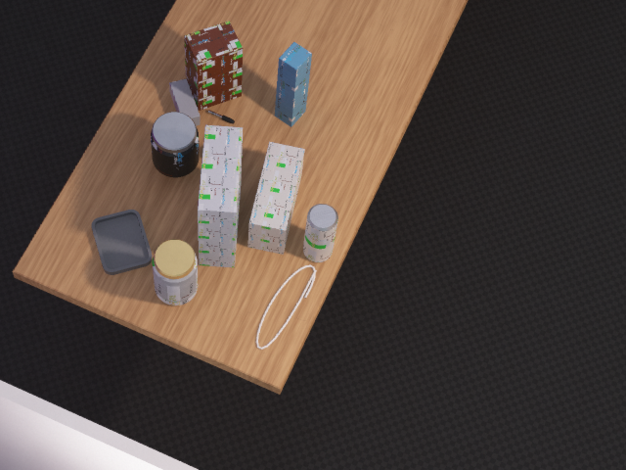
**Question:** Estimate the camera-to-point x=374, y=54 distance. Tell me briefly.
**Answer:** About 2.62 metres from the camera.

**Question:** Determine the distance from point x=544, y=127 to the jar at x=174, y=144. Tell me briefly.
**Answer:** About 1.21 metres, straight-line.

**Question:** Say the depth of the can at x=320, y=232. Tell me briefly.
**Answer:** I'd estimate 2.30 metres.

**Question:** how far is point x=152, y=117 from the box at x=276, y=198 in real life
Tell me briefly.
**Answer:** Straight line: 0.33 metres.

